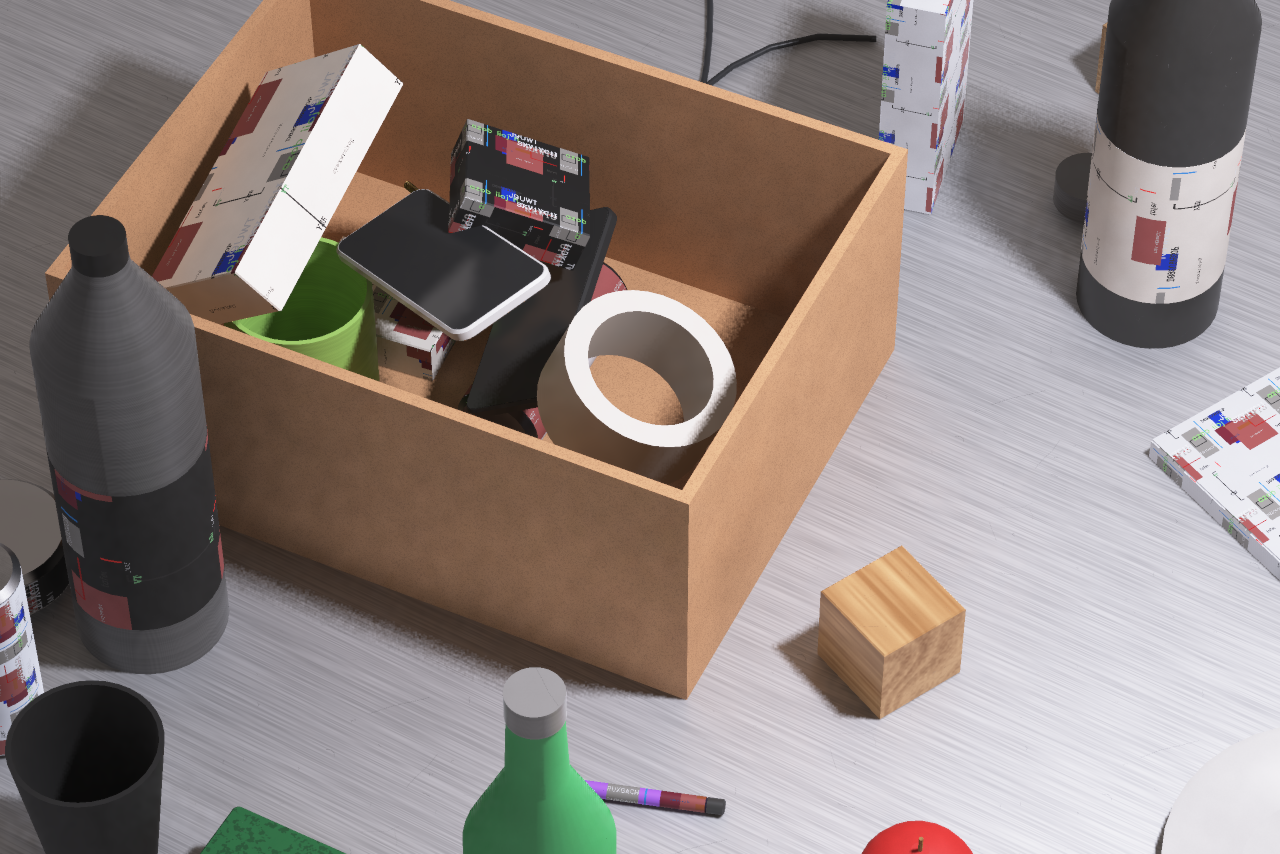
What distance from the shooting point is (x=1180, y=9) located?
224.4 cm

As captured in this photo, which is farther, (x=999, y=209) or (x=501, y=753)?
(x=999, y=209)

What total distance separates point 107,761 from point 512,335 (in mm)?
360

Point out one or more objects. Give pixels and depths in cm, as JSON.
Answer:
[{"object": "pen", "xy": [658, 798], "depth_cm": 219.3}, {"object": "phone", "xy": [442, 266], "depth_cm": 228.4}]

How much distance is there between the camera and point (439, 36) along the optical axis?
2.403m

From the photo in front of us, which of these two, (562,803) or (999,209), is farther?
(999,209)

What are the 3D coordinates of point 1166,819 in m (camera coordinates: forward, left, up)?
(2.193, -0.290, -0.217)

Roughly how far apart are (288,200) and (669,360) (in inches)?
9.38

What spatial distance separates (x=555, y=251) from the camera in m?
2.316

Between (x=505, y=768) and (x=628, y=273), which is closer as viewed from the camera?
(x=505, y=768)

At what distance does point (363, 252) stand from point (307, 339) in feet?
0.368

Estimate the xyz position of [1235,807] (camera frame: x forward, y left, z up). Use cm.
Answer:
(218.6, -32.8, -20.9)

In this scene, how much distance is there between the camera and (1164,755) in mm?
2222

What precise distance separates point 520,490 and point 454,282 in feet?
0.499

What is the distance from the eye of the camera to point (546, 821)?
1915 millimetres

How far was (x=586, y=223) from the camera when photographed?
231.6cm

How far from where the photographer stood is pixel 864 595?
2.225m

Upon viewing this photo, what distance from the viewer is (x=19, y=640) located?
7.092ft
